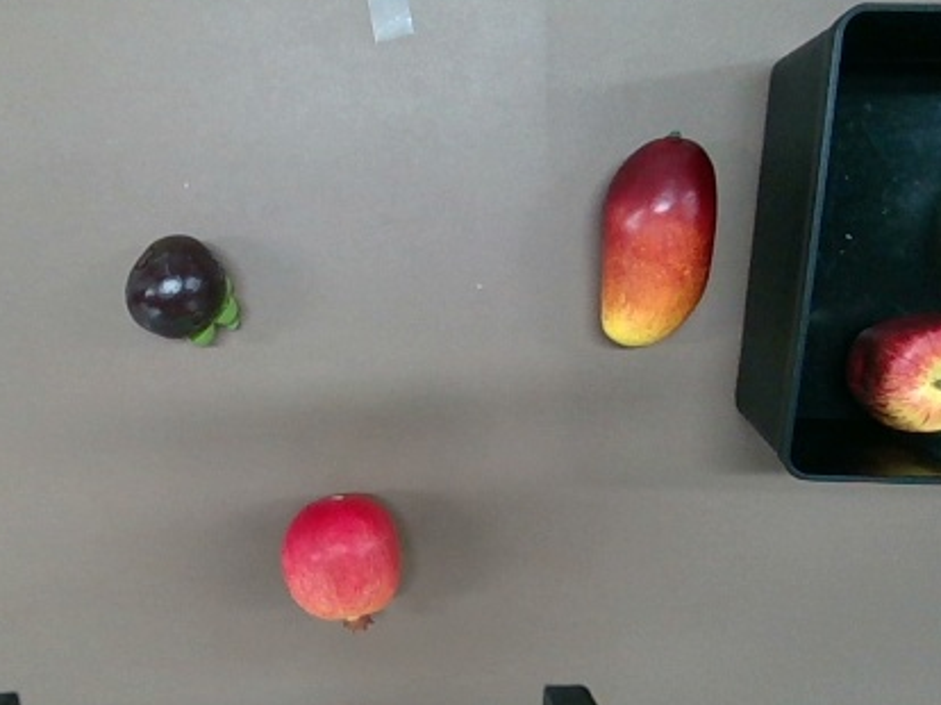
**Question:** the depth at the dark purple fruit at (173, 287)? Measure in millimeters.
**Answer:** 513 mm, roughly.

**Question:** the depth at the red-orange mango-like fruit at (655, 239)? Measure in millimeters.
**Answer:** 488 mm, roughly.

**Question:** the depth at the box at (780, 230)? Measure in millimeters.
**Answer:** 488 mm, roughly.

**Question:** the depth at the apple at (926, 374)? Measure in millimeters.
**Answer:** 486 mm, roughly.

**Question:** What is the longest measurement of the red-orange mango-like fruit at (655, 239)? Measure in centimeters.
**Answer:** It's about 11.8 cm long.

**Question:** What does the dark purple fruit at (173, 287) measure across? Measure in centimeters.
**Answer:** Around 5.6 cm across.

